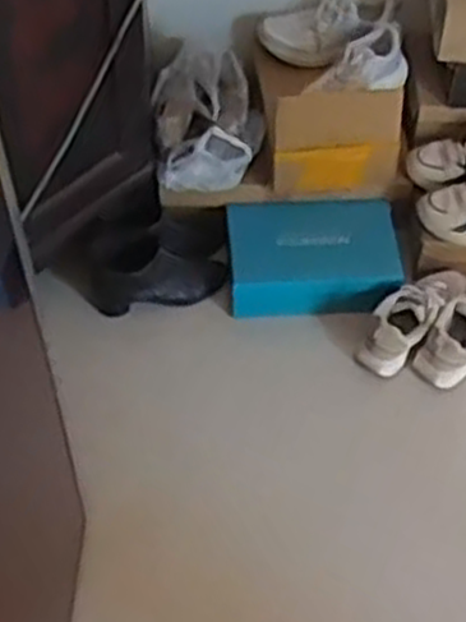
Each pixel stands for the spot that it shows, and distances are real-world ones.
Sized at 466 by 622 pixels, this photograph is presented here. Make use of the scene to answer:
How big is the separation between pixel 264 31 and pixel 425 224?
0.459m

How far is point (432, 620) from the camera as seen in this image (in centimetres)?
156.3

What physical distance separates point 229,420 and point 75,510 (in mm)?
289

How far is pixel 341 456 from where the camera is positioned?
1.675 metres

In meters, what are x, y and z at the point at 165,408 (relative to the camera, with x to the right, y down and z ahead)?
(-0.112, 0.162, 1.682)

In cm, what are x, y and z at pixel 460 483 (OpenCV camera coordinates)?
(37.8, 28.7, 163.7)

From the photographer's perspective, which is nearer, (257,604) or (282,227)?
(257,604)

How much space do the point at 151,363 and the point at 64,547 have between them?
1.094 feet

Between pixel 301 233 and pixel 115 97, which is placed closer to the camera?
pixel 115 97

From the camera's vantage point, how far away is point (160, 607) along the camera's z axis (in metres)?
1.557

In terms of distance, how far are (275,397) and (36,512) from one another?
0.430 metres

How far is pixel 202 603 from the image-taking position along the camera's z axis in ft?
5.136

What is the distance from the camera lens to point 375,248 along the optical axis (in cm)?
174.2

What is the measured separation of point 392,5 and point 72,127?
0.675 meters

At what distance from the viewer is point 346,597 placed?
1583 mm

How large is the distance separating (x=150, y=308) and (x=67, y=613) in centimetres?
51.5

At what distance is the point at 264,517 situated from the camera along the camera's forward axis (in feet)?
5.390

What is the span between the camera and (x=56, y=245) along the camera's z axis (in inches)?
65.01

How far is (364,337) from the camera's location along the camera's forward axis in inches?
66.61

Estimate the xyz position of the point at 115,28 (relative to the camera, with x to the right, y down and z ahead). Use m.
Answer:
(-0.171, -0.411, 1.432)

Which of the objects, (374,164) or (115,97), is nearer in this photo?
(115,97)
